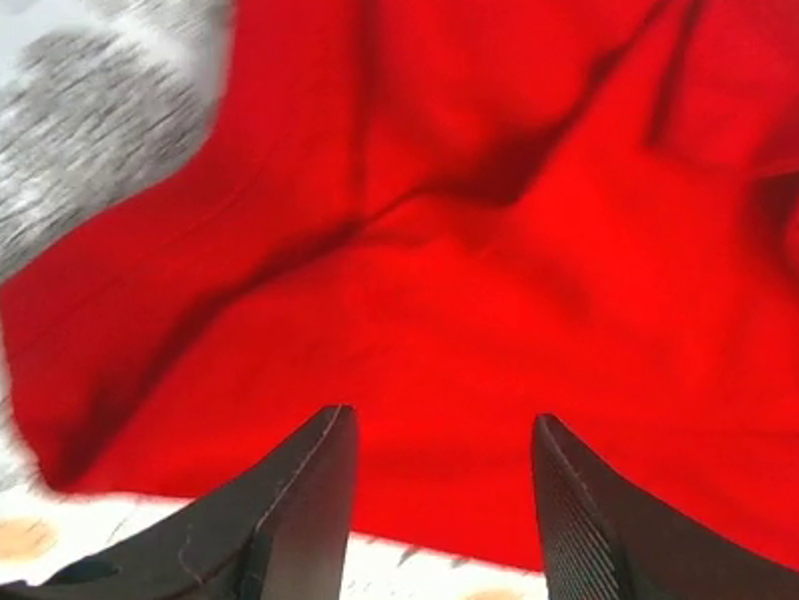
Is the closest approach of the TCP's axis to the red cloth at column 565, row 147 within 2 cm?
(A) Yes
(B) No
B

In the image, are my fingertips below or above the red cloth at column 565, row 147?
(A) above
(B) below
B

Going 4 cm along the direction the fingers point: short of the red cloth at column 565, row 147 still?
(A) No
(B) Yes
B

